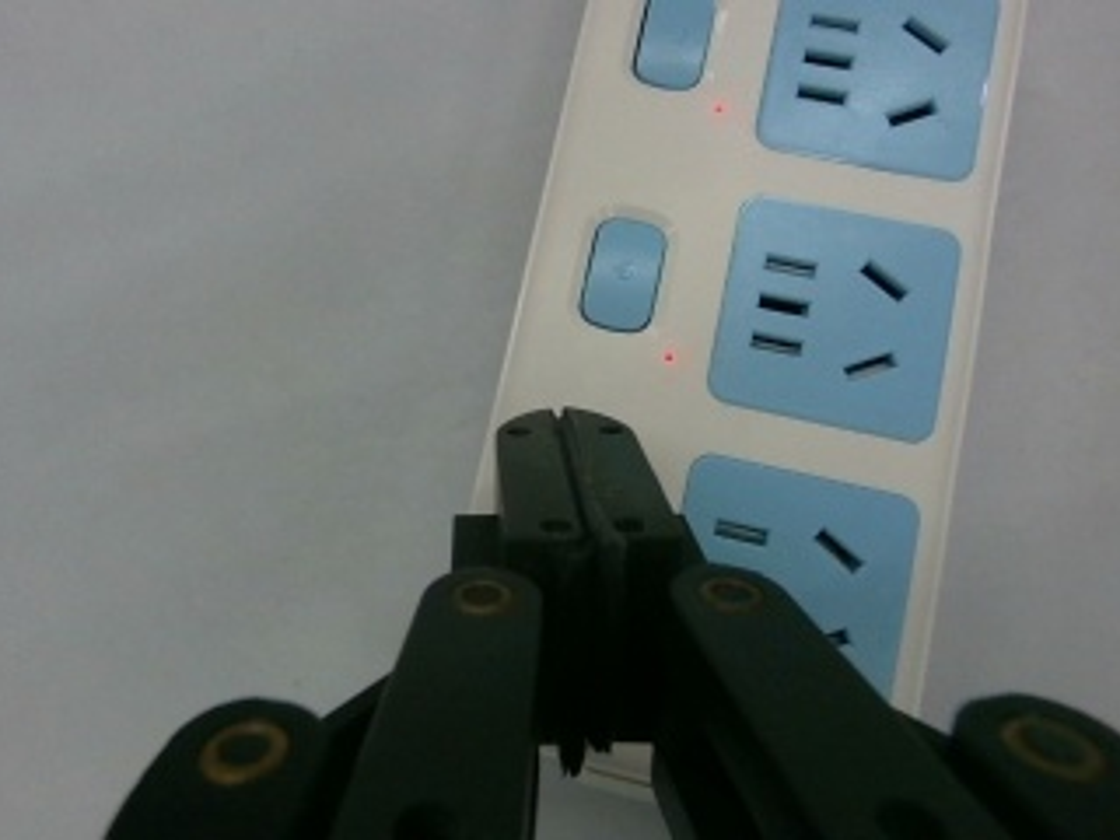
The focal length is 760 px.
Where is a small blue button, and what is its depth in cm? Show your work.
Position in the image: (624, 278)
Endpoints: (612, 326), (635, 220)
Span in pixels = √((635 − 612)² + (326 − 220)²) = 108 px
Physical span ≈ 1.8 cm
Distance from the camera = focal length × physical span / span in pixels = 760 × 1.8 / 108 = 12.7 cm
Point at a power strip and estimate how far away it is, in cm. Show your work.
Position in the image: (757, 278)
Endpoints: (523, 287), (969, 356)
Span in pixels = √((969 − 523)² + (356 − 287)²) = 451 px
Physical span ≈ 6.9 cm
Distance from the camera = focal length × physical span / span in pixels = 760 × 6.9 / 451 = 11.6 cm
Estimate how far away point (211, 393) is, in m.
0.15
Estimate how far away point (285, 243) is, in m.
0.16
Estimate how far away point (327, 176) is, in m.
0.16
